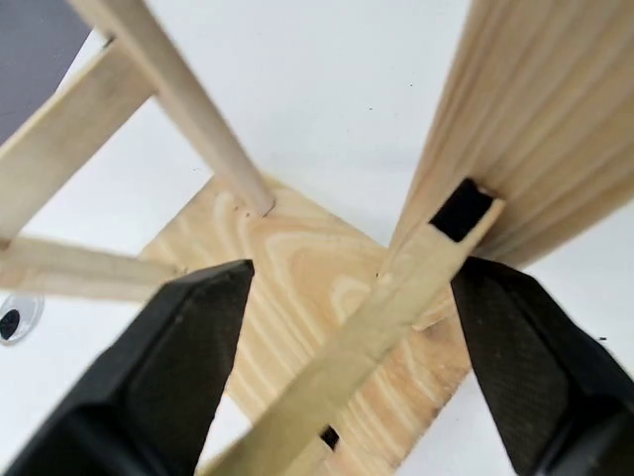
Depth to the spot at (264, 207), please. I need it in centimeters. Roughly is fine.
23 cm.
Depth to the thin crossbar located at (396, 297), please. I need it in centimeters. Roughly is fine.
7 cm.
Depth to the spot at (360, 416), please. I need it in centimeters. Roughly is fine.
18 cm.
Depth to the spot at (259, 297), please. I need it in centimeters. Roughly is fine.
22 cm.
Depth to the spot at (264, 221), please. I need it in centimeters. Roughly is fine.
24 cm.
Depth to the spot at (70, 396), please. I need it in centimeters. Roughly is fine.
5 cm.
